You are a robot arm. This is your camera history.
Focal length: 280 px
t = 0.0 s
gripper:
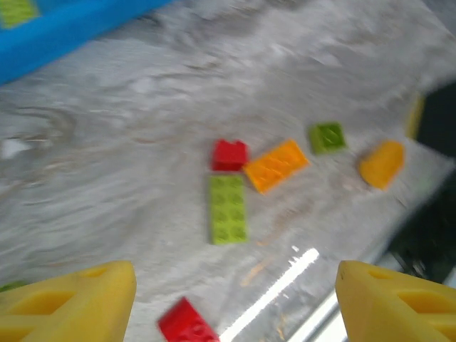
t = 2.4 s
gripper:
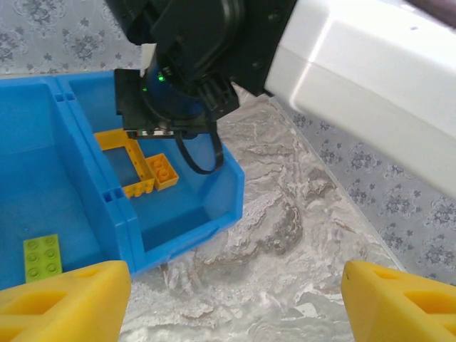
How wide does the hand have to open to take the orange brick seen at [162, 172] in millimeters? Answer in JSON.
{"value_mm": 30}
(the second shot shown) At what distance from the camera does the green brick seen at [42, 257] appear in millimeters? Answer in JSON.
{"value_mm": 294}
